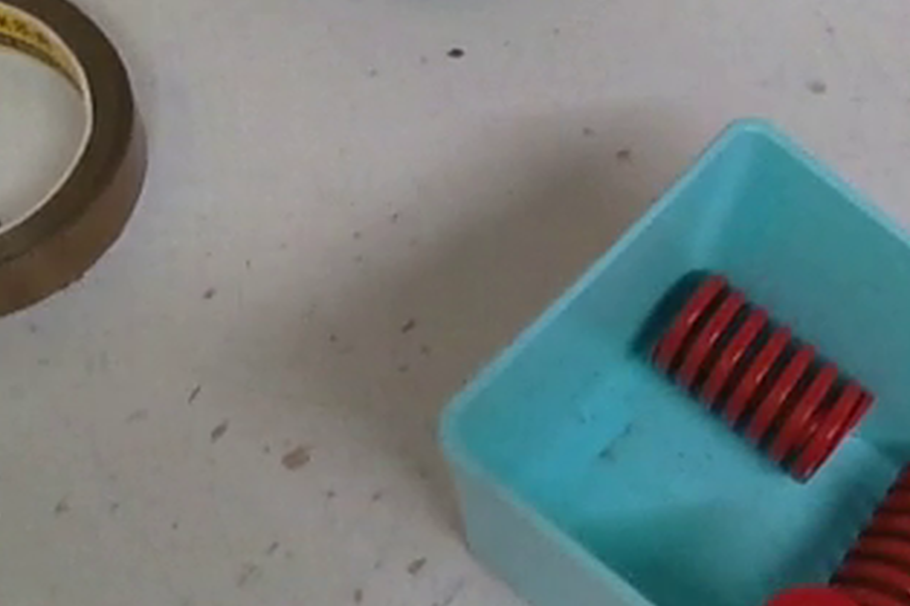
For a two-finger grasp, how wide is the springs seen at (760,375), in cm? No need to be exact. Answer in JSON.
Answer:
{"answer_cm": 3}
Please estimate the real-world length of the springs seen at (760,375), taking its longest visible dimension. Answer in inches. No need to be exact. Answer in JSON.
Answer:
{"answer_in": 2}
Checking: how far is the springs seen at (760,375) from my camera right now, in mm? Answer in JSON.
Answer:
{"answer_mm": 276}
